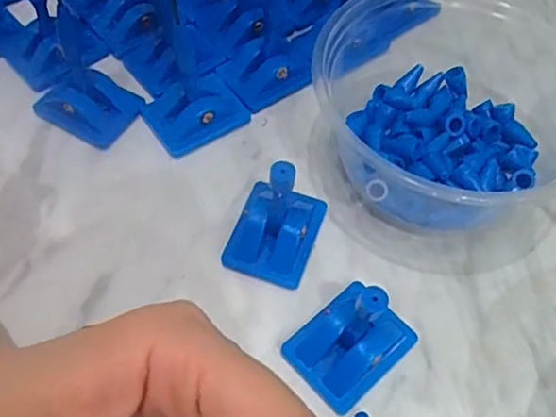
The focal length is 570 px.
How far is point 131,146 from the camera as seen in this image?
27.2cm

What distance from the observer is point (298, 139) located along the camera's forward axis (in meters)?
0.28

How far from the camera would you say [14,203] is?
0.26 metres

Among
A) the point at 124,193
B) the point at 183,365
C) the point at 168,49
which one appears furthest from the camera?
the point at 168,49

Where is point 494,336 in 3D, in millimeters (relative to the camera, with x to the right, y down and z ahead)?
(87, 52, 231)

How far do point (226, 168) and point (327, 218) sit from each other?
5.3 cm

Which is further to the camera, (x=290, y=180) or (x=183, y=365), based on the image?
(x=290, y=180)

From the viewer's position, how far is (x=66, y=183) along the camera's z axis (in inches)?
10.30

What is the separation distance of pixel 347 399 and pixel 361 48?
0.594 feet

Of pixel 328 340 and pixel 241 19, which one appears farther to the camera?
pixel 241 19

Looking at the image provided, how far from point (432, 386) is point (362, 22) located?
0.18m

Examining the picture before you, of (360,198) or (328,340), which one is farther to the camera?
(360,198)

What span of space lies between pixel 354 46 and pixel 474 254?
0.12 m

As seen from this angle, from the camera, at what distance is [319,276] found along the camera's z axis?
0.791ft

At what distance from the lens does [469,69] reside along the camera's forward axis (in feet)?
1.01

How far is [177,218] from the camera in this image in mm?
251

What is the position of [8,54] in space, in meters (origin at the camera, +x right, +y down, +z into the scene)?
(-0.139, -0.080, 0.300)

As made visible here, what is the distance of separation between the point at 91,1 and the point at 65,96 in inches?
2.82

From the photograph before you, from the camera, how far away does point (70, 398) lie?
0.439 feet

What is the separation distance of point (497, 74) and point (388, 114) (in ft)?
0.28

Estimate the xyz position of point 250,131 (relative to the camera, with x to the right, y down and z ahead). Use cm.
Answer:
(-1.3, -3.8, 28.3)

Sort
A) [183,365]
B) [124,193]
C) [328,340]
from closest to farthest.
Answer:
[183,365] < [328,340] < [124,193]

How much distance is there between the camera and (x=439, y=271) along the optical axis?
0.24 metres
